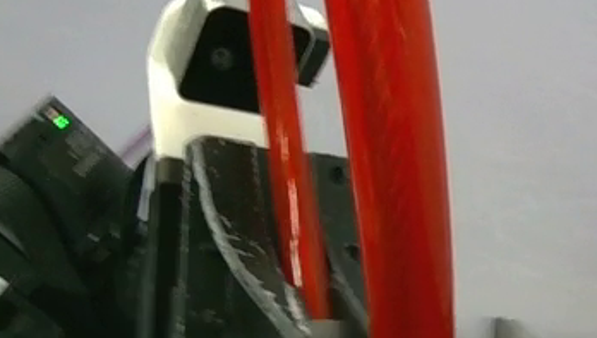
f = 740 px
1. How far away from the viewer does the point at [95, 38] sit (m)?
0.651 m
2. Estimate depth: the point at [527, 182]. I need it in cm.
65.9 cm
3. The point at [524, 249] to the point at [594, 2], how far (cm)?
24.3 cm
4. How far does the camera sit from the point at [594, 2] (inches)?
22.5 in
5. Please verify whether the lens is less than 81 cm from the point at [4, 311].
yes
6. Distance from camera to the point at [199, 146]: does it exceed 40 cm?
no
